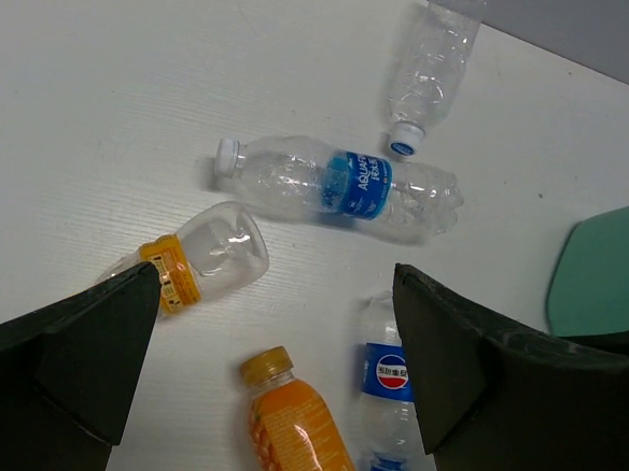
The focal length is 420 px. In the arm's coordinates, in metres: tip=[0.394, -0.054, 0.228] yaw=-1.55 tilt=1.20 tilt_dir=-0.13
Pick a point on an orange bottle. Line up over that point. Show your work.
Orange bottle: at (293, 431)
Where the gripper would land: (188, 314)
Gap right in the image ≈ 0.069 m
Gap up in the image ≈ -0.082 m
Image right, in the arm's axes = (cos(yaw), sin(yaw)) = (cos(-1.55), sin(-1.55)) = (0.021, -1.000)
Image up, in the arm's axes = (-sin(yaw), cos(yaw)) = (1.000, 0.021)
Move = gap right × image right + gap up × image up = 0.069 × (0.021, -1.000) + (-0.082) × (1.000, 0.021) = (-0.081, -0.071) m
Goal = tip + move = (0.394, -0.054) + (-0.081, -0.071) = (0.313, -0.125) m
Length of the move = √((-0.081)² + (-0.071)²) = 0.108 m
Lined up to begin with (within 0.02 m)? 0.108 ≥ 0.02, so no
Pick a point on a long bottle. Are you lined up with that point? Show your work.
Long bottle: at (298, 177)
Where the gripper would land: (188, 314)
Gap right in the image ≈ 0.073 m
Gap up in the image ≈ 0.107 m
Image right, in the arm's axes = (cos(yaw), sin(yaw)) = (cos(-1.55), sin(-1.55)) = (0.021, -1.000)
Image up, in the arm's axes = (-sin(yaw), cos(yaw)) = (1.000, 0.021)
Move = gap right × image right + gap up × image up = 0.073 × (0.021, -1.000) + 0.107 × (1.000, 0.021) = (0.109, -0.071) m
Goal = tip + move = (0.394, -0.054) + (0.109, -0.071) = (0.503, -0.125) m
Length of the move = √(0.109² + (-0.071)²) = 0.130 m
Lined up (within 0.02 m)? 0.130 ≥ 0.02, so no
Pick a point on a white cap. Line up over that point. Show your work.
White cap: at (406, 136)
Where the gripper would land: (188, 314)
Gap right in the image ≈ 0.193 m
Gap up in the image ≈ 0.176 m
Image right, in the arm's axes = (cos(yaw), sin(yaw)) = (cos(-1.55), sin(-1.55)) = (0.021, -1.000)
Image up, in the arm's axes = (-sin(yaw), cos(yaw)) = (1.000, 0.021)
Move = gap right × image right + gap up × image up = 0.193 × (0.021, -1.000) + 0.176 × (1.000, 0.021) = (0.180, -0.189) m
Goal = tip + move = (0.394, -0.054) + (0.180, -0.189) = (0.574, -0.243) m
Length of the move = √(0.180² + (-0.189)²) = 0.261 m
Lined up to begin with (within 0.02 m)? 0.261 ≥ 0.02, so no
